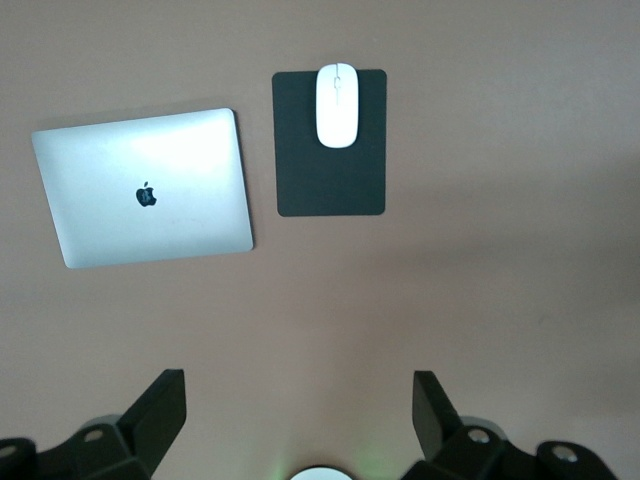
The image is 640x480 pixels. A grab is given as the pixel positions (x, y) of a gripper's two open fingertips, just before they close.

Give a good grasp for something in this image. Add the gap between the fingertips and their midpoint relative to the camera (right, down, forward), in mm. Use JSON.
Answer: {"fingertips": [[310, 108], [364, 107]], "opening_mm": 78, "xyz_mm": [20, -196, 557]}

